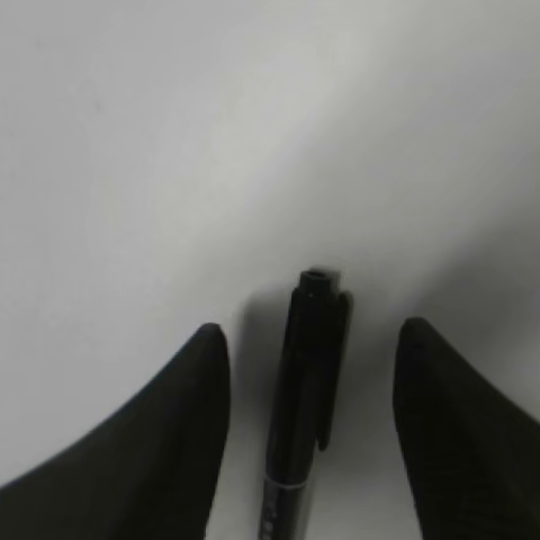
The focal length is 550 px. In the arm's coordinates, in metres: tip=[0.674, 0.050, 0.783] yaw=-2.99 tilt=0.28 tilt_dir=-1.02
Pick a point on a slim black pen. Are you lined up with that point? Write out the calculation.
Slim black pen: pixel (304, 395)
Spot straight below the gripper: (315, 355)
Gap right in the picture ~ -0.002 m
Gap up in the picture ~ -0.010 m
Picture right, in the arm's axes = (cos(yaw), sin(yaw)) = (cos(-2.99), sin(-2.99)) = (-0.989, -0.151)
Picture up, in the arm's axes = (-sin(yaw), cos(yaw)) = (0.151, -0.989)
Move = gap right * picture right + gap up * picture up = -0.002 * (-0.989, -0.151) + (-0.010) * (0.151, -0.989) = (0.000, 0.010) m
Goal = tip + move = (0.674, 0.050) + (0.000, 0.010) = (0.674, 0.060) m
Distance to move = sqrt(0.000**2 + 0.010**2) = 0.010 m
Lined up (within 0.02 m)? 0.010 < 0.02, so yes
